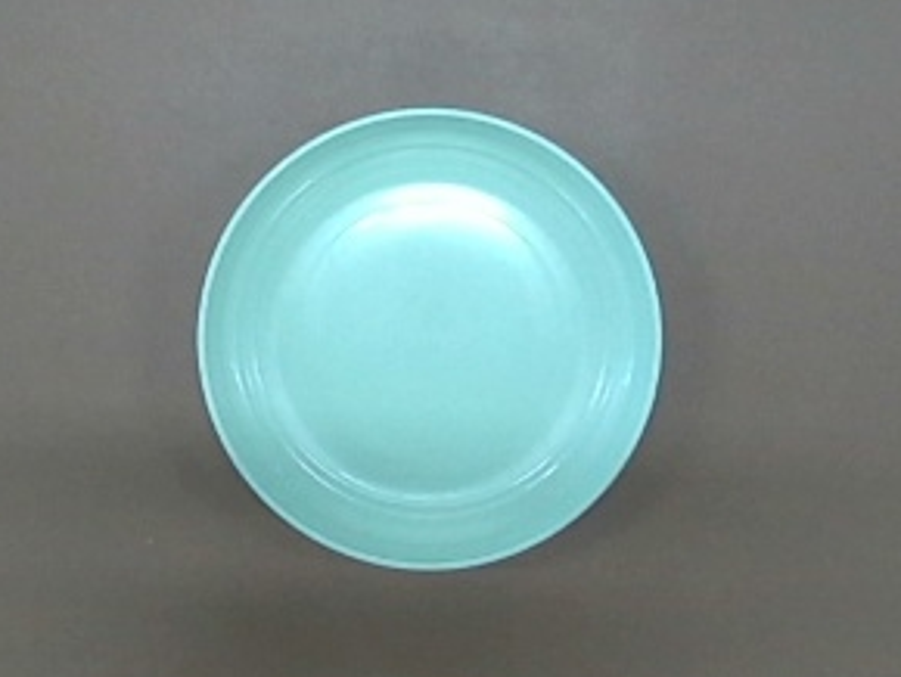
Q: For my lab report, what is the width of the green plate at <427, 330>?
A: Approximately 20 cm
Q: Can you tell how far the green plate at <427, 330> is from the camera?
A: Approximately 53 cm
